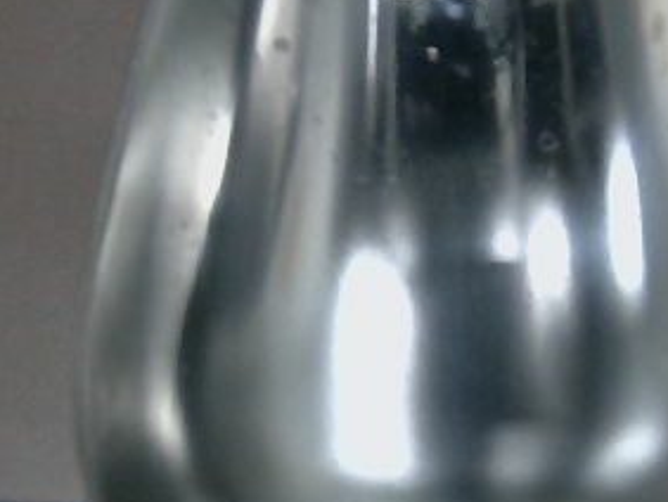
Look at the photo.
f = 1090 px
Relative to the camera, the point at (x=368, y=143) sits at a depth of 83 mm.
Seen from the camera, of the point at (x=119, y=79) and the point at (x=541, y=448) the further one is the point at (x=119, y=79).
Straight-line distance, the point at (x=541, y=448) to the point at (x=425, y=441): 9 mm.
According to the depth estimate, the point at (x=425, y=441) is 82 mm from the camera.
